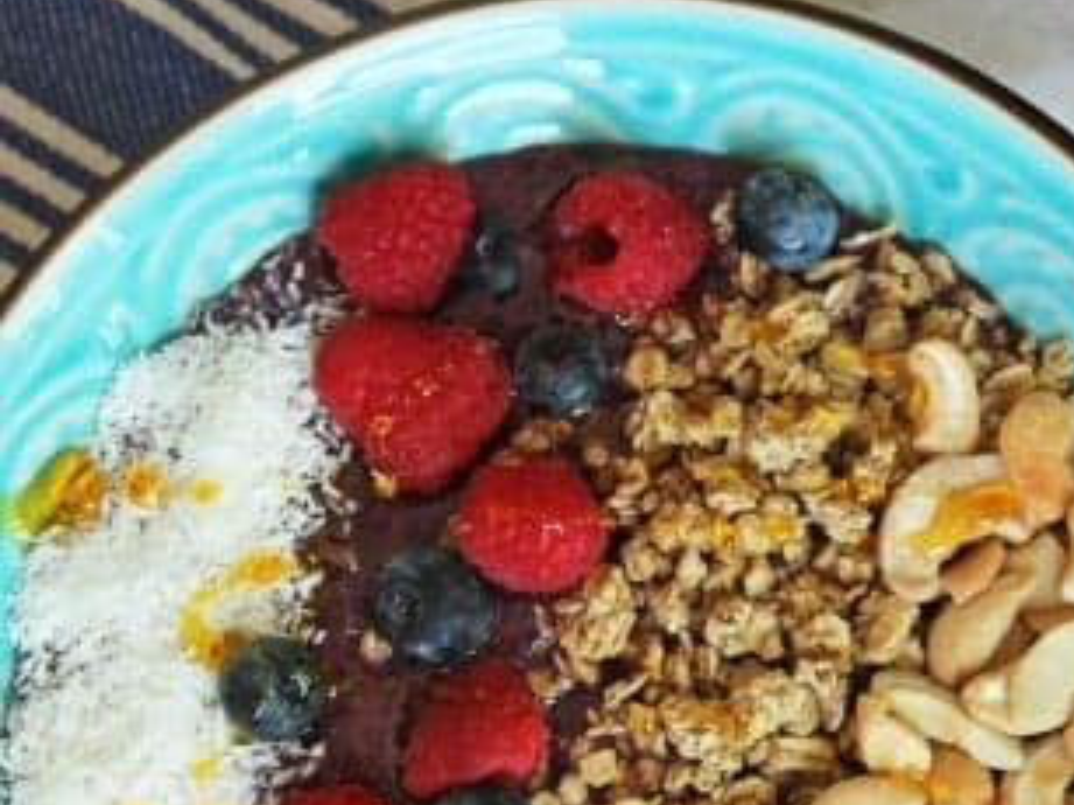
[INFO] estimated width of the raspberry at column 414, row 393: 19 millimeters
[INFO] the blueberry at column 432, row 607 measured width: 13 millimeters
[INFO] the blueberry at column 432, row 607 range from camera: 500 millimeters
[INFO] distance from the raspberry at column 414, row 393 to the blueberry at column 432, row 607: 25 millimeters
